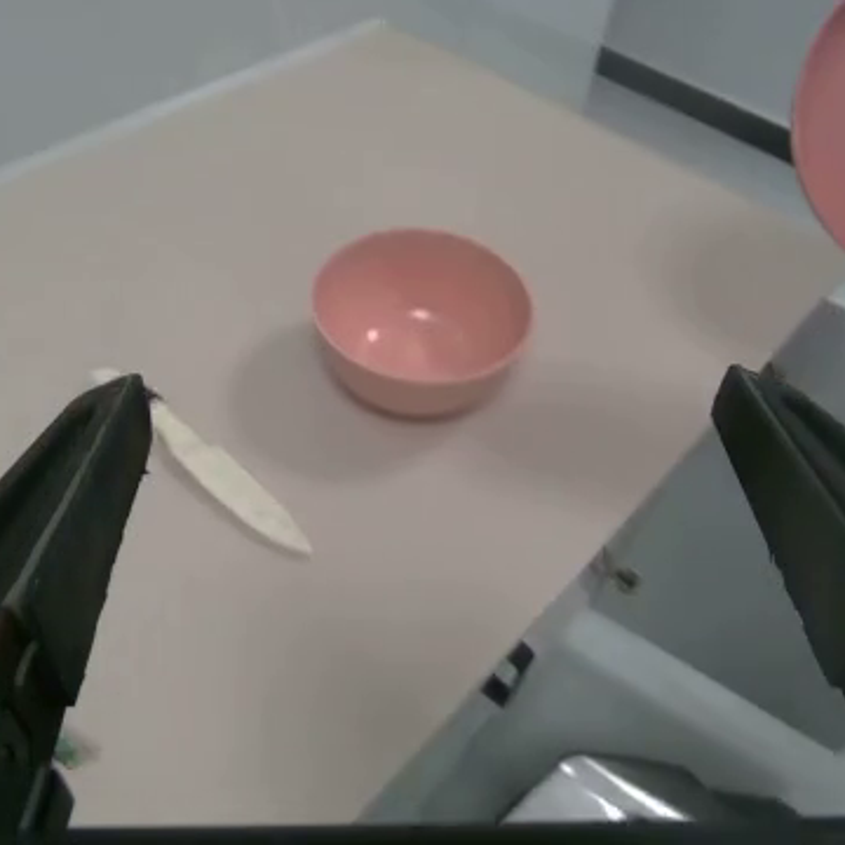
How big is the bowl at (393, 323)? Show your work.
True size ≈ 14.1 cm
Edge pixels: (318, 323), (529, 323)
Apparent size = 529 − 318 = 211 px
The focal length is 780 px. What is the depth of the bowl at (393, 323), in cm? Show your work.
Distance = focal length × true size / apparent size = 780 × 14.1 / 211 = 52.1 cm
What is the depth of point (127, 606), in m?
0.431
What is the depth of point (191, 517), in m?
0.471
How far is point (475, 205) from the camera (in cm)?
71.7
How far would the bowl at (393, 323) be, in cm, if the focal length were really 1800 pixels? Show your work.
Distance = focal length × true size / apparent size = 1800 × 14.1 / 211 = 120.3 cm
